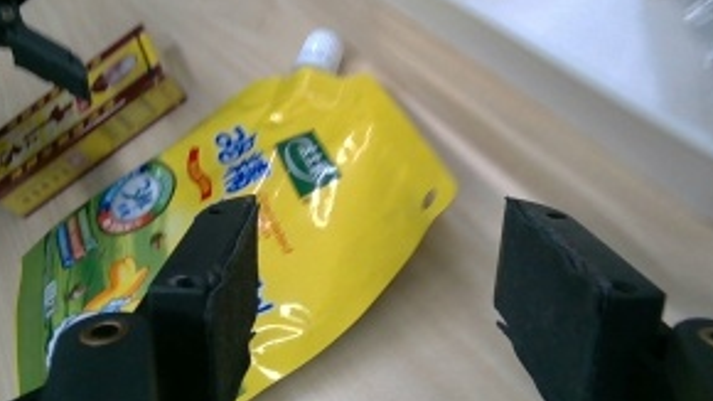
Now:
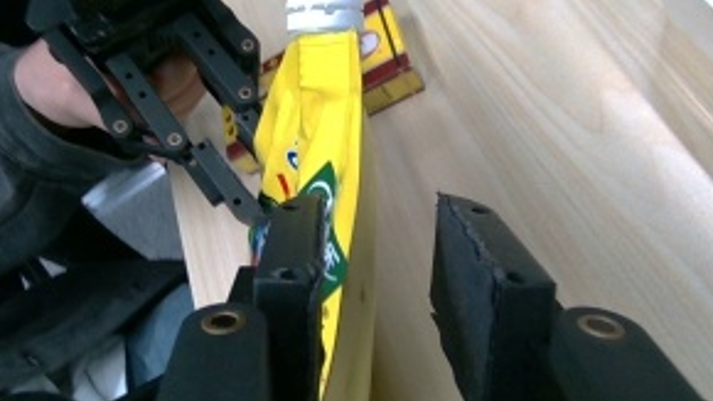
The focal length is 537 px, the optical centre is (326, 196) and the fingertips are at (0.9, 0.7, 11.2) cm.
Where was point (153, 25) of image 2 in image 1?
out of view
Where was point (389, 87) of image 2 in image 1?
[149, 99]
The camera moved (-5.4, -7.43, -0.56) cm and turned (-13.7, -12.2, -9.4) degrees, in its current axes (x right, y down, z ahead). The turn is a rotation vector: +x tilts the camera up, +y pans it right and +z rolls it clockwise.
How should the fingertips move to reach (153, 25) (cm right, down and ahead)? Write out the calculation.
In image 1: out of view, so can't triangulate
Estimated depth ≈ 23.3 cm
Right of the camera = (x - centre x) × depth / focal length = (153 - 326) × 23.3 / 537 = -7.5 cm
Down from the camera = (y - centre y) × depth / focal length = (25 - 196) × 23.3 / 537 = -7.4 cm
From the fingertips = (right, down, depth) - fingertips = (-7.5, -7.4, 23.3) - (0.9, 0.7, 11.2) = (-8.4, -8.1, 12.1) cm
Would the fingertips close on that exact spot? no
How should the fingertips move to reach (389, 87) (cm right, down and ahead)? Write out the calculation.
In image 1: (149, 99)
Lens distortion: small
With the camera's turn undone = (149, 99) rotated by (13.7, 12.2, 9.4) degrees = (290, -55)
Disparity in y = -55 - 87 = -142 px
Pixels from centre = -55 - 196 = -251 px
Depth = (focal length × move down - pixels from centre × move ahead) / disparity = (537 × (-7.43) - (-251) × (-0.56)) / (-142) = (-3989.91 - 140.56) / (-142) = -4130.47 / (-142) = 29.1 cm
Right of the camera = (x - centre x) × depth / focal length = (389 - 326) × 29.1 / 537 = 3.4 cm
Down from the camera = (y - centre y) × depth / focal length = (87 - 196) × 29.1 / 537 = -5.9 cm
From the fingertips = (right, down, depth) - fingertips = (3.4, -5.9, 29.1) - (0.9, 0.7, 11.2) = (2.5, -6.6, 17.9) cm
Would the fingertips close on that exact spot? no
